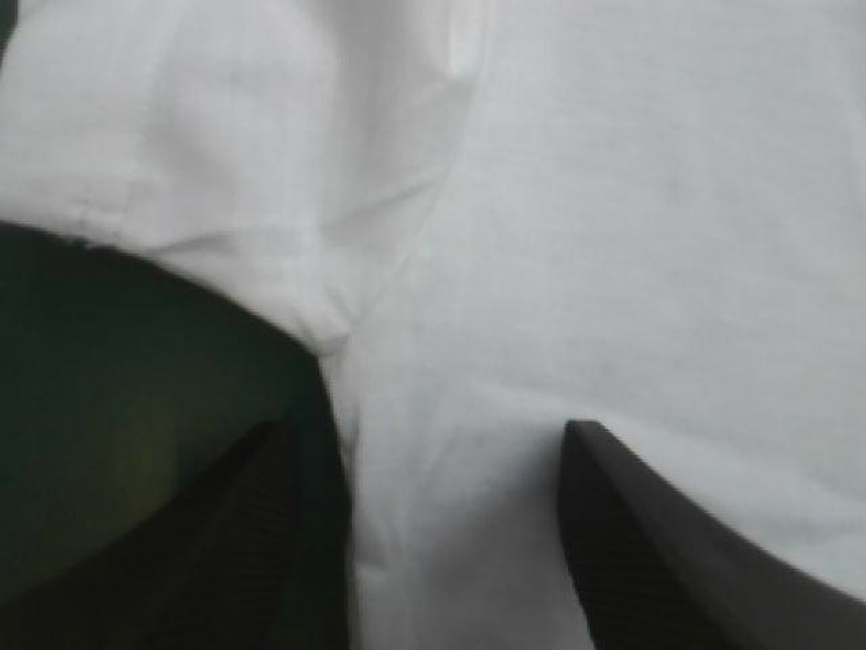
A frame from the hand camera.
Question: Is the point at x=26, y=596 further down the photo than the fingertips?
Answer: Yes

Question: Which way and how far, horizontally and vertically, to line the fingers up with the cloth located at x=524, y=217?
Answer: Right by 0.02 metres and up by 0.04 metres

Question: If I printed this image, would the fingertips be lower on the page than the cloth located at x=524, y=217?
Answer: Yes

